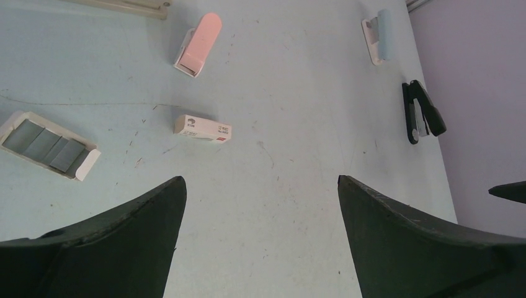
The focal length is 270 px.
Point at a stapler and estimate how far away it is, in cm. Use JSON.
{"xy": [424, 121], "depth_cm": 60.6}
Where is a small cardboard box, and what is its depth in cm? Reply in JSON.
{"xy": [196, 127], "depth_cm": 27.1}
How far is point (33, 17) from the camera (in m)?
0.232
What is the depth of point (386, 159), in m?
0.535
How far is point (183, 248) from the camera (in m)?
0.269
